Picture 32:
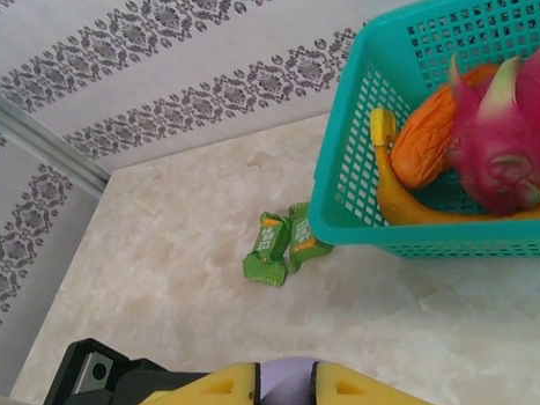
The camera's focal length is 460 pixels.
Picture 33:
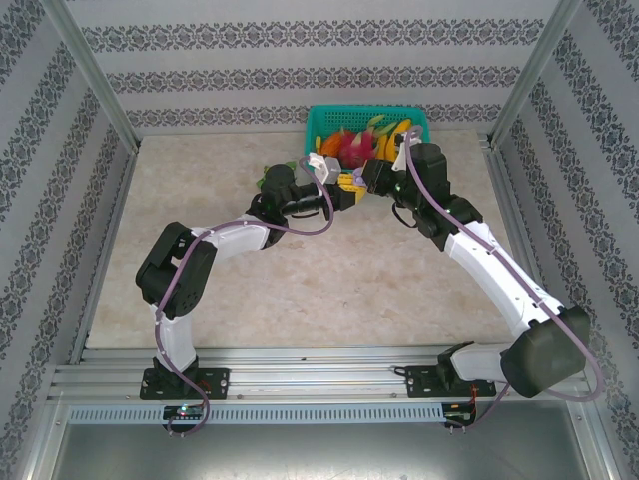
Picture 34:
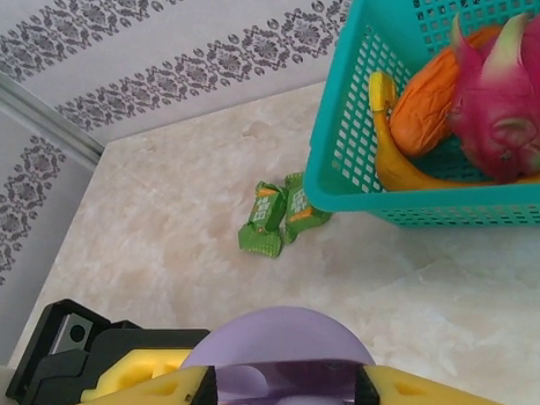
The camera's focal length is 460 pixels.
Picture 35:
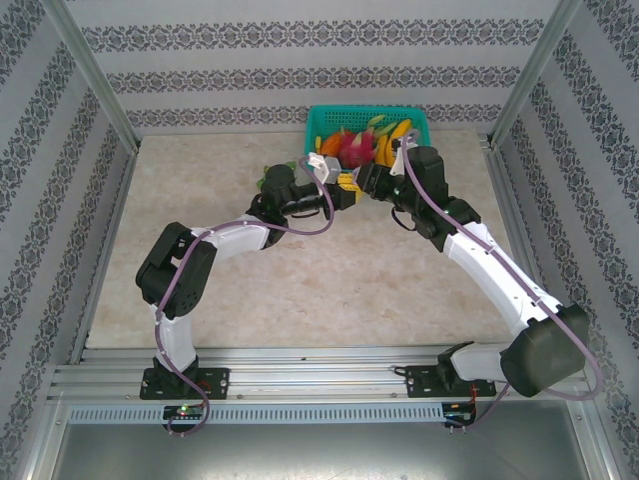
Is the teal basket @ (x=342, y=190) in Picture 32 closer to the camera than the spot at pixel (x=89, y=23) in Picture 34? Yes
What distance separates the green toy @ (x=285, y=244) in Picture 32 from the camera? About 51 centimeters
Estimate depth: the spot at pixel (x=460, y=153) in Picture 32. About 35 centimeters
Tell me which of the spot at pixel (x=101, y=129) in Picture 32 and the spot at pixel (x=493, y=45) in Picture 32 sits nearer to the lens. The spot at pixel (x=493, y=45) in Picture 32
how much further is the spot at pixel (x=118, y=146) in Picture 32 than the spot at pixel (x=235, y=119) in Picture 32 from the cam About 13 centimeters
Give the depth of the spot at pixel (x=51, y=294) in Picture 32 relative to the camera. About 80 centimeters
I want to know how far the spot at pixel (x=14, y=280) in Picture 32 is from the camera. About 75 centimeters
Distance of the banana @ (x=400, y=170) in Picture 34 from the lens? About 39 centimeters
